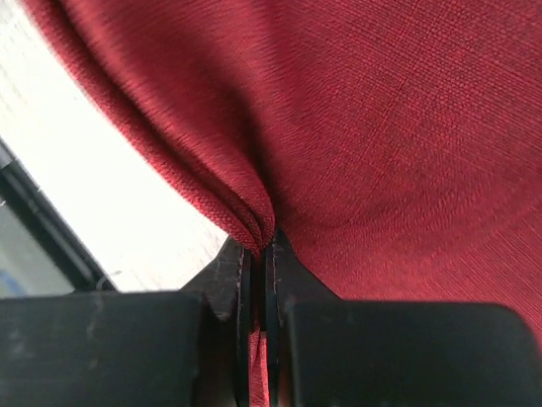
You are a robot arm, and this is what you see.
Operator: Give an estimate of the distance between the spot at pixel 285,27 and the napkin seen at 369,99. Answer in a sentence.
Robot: I'd say 33 mm.
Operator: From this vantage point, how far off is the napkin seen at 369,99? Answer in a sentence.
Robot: It's roughly 119 mm from the lens.
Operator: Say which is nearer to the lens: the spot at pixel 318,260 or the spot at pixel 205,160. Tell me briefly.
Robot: The spot at pixel 205,160, it seems.
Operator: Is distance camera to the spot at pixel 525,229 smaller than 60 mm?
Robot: No.
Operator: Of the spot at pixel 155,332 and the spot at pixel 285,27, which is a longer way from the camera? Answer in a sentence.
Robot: The spot at pixel 285,27 is more distant.
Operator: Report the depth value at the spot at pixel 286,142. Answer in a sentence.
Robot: It's 126 mm away.
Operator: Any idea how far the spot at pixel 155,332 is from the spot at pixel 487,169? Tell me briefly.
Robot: Approximately 117 mm.
